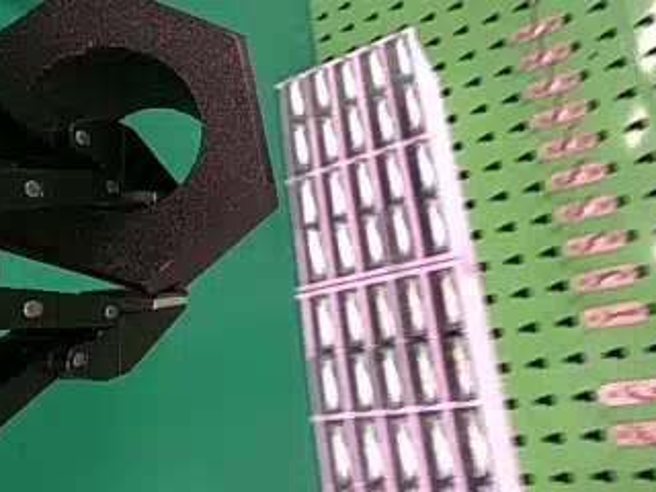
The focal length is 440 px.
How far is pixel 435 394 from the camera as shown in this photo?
50.2cm

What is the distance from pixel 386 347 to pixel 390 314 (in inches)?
1.58

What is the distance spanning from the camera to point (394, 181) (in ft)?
1.876

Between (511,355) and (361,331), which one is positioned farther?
(511,355)

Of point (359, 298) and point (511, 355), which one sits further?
point (511, 355)

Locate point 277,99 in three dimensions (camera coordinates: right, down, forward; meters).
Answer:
(-0.076, -0.225, 0.691)

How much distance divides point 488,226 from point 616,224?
0.171 metres

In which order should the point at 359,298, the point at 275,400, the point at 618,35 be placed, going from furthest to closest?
the point at 618,35, the point at 359,298, the point at 275,400

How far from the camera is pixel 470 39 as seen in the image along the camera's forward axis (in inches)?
28.27

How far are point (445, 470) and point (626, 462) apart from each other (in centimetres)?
24.8

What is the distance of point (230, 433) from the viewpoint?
1.547ft

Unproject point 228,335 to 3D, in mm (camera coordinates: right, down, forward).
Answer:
(-110, 100, 507)

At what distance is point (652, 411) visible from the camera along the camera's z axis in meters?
0.517

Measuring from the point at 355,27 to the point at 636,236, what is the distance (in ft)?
1.980

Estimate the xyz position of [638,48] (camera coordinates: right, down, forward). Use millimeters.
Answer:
(443, -283, 593)

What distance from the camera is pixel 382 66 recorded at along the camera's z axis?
606 mm

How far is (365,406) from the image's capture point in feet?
1.768

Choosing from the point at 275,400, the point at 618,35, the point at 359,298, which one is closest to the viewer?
the point at 275,400

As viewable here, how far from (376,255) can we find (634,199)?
1.186 feet

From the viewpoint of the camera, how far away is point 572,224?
599mm

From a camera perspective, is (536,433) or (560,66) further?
(560,66)

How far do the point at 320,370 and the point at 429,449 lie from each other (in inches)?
6.49

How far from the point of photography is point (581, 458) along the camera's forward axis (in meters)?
0.547
